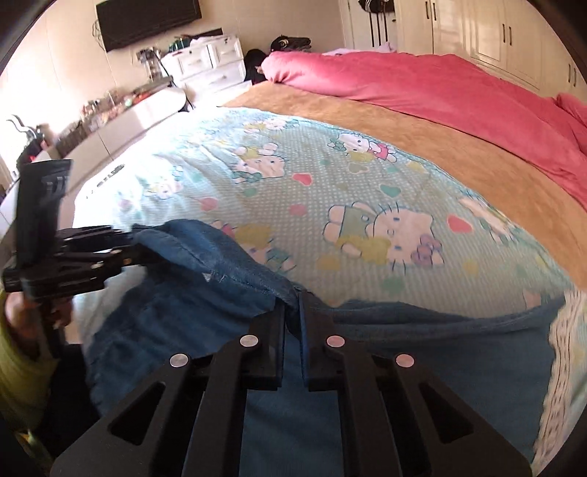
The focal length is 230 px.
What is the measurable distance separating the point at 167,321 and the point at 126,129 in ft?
4.601

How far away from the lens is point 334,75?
19.98 inches

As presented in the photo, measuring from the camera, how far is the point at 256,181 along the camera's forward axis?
1.032ft

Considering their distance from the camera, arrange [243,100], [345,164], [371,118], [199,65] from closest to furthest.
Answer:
[345,164]
[371,118]
[243,100]
[199,65]

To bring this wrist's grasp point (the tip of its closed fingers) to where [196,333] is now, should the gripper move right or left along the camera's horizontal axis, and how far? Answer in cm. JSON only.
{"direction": "left", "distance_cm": 7.0}

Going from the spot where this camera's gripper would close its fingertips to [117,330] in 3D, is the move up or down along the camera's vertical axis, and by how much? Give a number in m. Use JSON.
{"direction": "down", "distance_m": 0.043}

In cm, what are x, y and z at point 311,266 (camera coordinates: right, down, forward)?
(1.9, 2.4, 21.6)

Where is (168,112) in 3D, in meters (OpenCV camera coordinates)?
(-0.779, -0.819, 1.104)

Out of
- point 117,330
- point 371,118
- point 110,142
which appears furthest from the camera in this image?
point 110,142

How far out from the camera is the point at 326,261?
0.216m

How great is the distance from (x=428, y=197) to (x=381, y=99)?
383mm

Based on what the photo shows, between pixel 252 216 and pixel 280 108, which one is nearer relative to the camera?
pixel 252 216

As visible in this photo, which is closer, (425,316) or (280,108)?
(425,316)

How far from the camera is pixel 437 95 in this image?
0.370 meters

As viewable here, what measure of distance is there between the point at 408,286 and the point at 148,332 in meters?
0.228

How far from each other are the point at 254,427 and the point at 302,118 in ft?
1.680

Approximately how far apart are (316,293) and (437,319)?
0.107 m

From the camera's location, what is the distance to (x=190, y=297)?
0.530 ft

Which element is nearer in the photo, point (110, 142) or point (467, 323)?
point (467, 323)

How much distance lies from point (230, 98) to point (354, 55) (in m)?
0.481

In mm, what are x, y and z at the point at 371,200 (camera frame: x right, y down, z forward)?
(97, -49, 258)

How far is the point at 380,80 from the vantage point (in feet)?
1.455

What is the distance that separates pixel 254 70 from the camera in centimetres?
136.2

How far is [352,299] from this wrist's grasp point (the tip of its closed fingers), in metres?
0.079

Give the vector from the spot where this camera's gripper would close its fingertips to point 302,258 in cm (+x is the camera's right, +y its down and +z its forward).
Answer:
(1.0, -1.9, 9.4)

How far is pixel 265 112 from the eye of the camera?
1.632 ft

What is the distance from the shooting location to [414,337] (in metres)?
0.120
